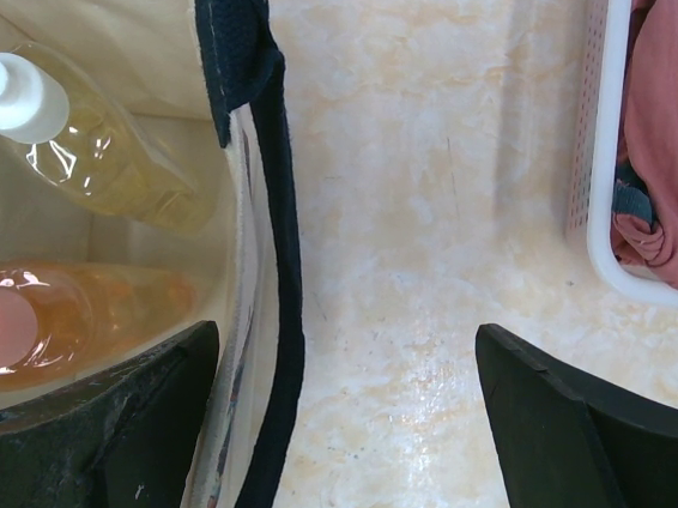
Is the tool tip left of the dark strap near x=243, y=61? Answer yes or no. No
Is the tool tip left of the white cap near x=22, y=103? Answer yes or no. No
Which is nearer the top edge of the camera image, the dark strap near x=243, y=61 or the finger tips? The dark strap near x=243, y=61
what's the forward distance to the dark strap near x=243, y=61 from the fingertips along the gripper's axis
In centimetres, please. 3.3 cm
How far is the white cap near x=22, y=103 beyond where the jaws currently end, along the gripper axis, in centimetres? 7.9 cm
